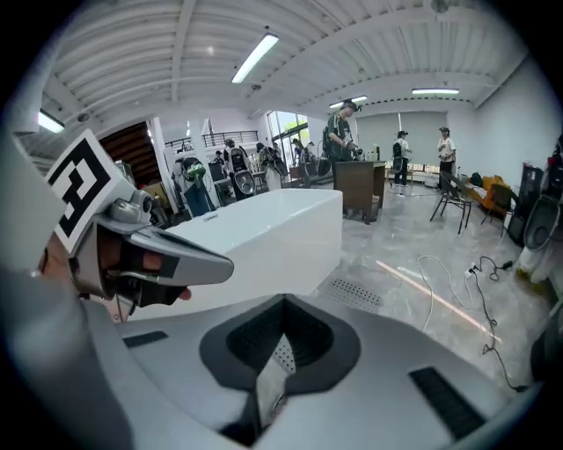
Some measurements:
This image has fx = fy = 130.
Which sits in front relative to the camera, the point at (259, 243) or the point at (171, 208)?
The point at (259, 243)

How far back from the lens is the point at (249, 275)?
0.479 m

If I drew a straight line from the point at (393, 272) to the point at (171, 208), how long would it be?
4.526 m

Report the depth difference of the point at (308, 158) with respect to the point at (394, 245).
2.408 m

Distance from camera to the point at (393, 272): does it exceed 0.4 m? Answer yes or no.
Yes

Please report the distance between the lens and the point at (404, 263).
0.819 m

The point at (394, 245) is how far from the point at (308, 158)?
3.239 m

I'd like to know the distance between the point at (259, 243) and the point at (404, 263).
1.093 m

